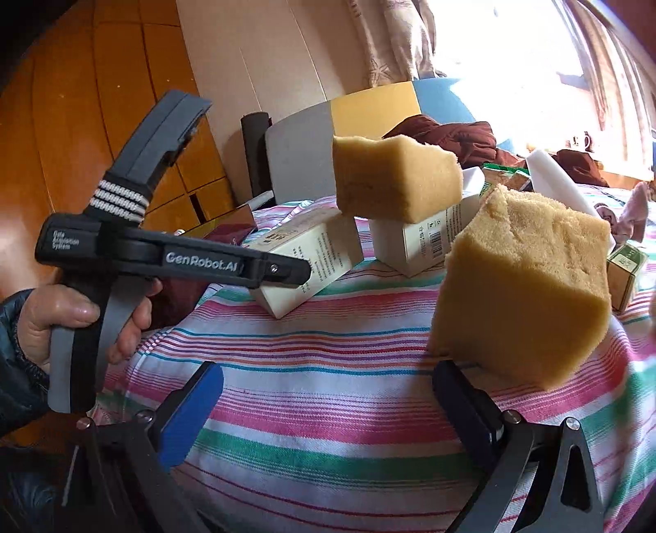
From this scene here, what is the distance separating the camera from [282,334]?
0.567 ft

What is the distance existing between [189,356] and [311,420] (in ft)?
0.395

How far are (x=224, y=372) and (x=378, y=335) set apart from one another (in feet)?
0.335

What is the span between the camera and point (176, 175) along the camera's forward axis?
113.1cm

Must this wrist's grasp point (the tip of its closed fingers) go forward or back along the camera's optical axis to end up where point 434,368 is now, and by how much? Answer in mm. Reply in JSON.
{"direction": "back", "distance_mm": 25}

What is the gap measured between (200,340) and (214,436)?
3.86 inches

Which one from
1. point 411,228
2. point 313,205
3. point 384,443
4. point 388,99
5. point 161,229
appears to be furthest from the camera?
point 161,229

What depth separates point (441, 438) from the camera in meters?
0.083

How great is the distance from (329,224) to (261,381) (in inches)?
4.87

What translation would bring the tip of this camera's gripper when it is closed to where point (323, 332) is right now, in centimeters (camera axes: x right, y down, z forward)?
(-0.3, -0.8, 3.4)

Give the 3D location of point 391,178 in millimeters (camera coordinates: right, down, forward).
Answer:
(39, -66, 139)

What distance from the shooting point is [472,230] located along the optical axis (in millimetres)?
80

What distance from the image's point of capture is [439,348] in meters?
0.121

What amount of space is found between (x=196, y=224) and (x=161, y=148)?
55.69 inches

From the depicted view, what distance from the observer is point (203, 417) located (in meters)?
0.085

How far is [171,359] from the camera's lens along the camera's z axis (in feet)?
0.583

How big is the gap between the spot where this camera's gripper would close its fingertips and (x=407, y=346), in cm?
4.5

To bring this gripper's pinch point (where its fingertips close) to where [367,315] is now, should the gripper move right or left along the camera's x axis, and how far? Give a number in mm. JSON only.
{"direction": "right", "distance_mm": 26}

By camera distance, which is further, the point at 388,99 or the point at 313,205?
the point at 388,99

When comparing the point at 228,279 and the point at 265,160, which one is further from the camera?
the point at 265,160

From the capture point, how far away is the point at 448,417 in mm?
86

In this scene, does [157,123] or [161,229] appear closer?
[157,123]

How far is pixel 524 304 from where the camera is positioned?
6.9 centimetres

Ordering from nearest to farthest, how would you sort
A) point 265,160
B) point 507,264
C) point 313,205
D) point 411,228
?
point 507,264, point 411,228, point 313,205, point 265,160

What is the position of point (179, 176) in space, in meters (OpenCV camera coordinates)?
(-0.838, -0.636, 1.159)

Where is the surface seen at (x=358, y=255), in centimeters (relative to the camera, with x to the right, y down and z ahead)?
(2.8, -2.9, 22.1)
